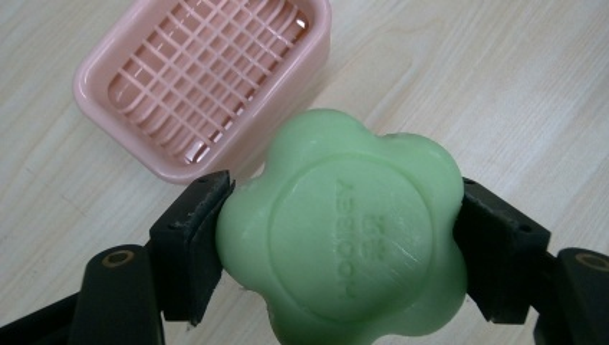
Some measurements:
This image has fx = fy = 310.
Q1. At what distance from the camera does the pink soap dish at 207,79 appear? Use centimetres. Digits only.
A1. 17.0

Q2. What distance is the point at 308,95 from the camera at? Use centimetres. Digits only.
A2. 18.4

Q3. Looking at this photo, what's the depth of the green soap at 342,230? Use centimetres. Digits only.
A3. 7.2

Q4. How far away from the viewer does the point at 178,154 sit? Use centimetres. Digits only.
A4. 16.6

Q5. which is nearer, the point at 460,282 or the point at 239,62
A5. point at 460,282

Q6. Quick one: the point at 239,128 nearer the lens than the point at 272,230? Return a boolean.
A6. false

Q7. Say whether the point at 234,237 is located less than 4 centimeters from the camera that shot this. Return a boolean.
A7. false

